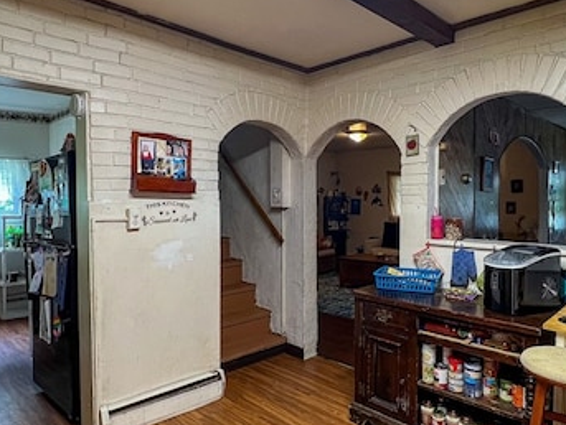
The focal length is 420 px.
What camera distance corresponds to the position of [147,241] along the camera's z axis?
2.72 meters

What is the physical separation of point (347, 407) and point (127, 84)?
255cm

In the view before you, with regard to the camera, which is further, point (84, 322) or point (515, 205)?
point (515, 205)

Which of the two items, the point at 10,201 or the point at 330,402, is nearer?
the point at 330,402

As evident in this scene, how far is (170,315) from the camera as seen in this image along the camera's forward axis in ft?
9.32

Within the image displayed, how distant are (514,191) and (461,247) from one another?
18.7 feet

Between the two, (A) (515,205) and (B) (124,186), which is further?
(A) (515,205)

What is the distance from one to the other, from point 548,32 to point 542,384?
6.31ft

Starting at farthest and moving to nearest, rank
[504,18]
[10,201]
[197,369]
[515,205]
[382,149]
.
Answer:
[382,149], [515,205], [10,201], [197,369], [504,18]

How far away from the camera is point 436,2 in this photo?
2391 mm

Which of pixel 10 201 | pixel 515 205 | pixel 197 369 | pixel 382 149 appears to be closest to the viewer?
pixel 197 369

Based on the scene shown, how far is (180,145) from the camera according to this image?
2.85 metres

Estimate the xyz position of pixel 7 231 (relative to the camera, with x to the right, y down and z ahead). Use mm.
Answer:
(-3361, 235, 5289)

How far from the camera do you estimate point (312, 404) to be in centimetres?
291

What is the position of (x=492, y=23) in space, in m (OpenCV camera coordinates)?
(1.30, -1.17, 2.55)

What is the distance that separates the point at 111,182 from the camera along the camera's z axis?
2.56 m

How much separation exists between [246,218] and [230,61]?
1.63m

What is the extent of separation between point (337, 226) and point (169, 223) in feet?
21.6

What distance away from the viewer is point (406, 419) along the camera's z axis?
2395 mm

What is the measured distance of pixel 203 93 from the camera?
3003 mm

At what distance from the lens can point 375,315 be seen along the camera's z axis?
2.55m

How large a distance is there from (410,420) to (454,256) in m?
1.04

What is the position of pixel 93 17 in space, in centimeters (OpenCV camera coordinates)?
(-110, -114, 250)
